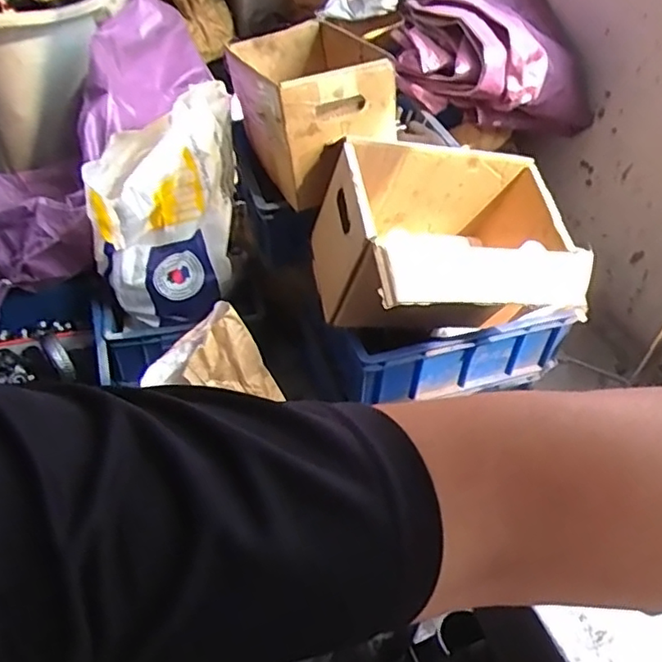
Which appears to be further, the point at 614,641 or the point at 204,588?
the point at 614,641

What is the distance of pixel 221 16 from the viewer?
1652 millimetres

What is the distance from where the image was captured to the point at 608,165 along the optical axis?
1.33 m

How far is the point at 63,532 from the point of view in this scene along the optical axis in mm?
194

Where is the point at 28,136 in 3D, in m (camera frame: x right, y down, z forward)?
(-0.714, -0.459, 1.480)

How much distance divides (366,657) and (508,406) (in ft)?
2.46

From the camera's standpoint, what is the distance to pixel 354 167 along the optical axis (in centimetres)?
86.4

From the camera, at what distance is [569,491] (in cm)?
22.4

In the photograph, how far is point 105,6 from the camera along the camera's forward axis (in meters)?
1.30

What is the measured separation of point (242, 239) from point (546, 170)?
696mm

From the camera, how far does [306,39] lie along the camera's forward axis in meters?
1.11

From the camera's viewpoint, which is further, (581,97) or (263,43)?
(581,97)

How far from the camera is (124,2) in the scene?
1314mm

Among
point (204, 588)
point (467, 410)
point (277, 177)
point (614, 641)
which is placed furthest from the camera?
point (277, 177)

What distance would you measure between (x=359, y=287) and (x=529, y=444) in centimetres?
62.9

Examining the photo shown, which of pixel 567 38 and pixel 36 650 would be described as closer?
pixel 36 650

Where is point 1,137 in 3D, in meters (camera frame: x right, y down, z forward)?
(-0.811, -0.477, 1.544)

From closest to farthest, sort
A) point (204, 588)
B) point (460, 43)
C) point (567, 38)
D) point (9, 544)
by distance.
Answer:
point (9, 544), point (204, 588), point (460, 43), point (567, 38)

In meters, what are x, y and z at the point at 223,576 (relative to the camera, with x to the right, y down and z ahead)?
(-0.036, 0.083, 0.211)

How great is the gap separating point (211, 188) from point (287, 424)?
2.915 feet

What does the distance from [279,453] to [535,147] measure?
50.61 inches

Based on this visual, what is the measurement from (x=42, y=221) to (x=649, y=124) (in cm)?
113.4

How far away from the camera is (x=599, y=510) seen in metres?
0.22
